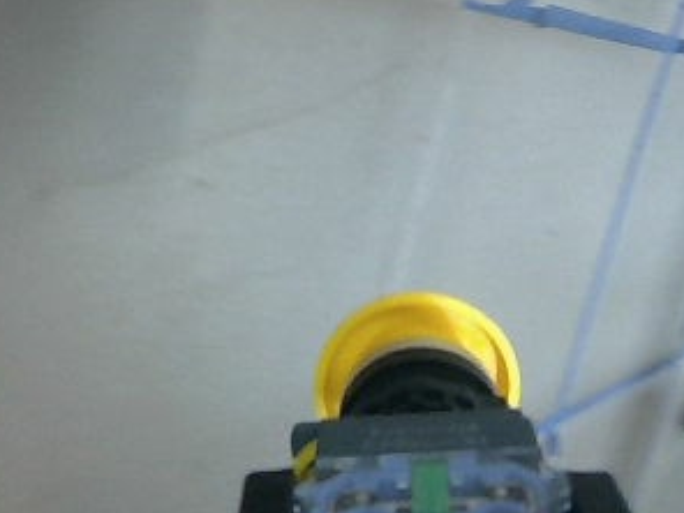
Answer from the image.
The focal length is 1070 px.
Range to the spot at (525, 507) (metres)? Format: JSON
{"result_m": 0.142}
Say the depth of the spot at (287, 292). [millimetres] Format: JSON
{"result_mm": 392}
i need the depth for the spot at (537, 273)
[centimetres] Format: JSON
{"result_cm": 57.7}
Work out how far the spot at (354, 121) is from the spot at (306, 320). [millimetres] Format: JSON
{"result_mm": 78}
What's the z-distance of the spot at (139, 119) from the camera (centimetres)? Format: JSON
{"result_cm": 30.0}
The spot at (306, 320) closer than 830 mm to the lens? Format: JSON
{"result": true}
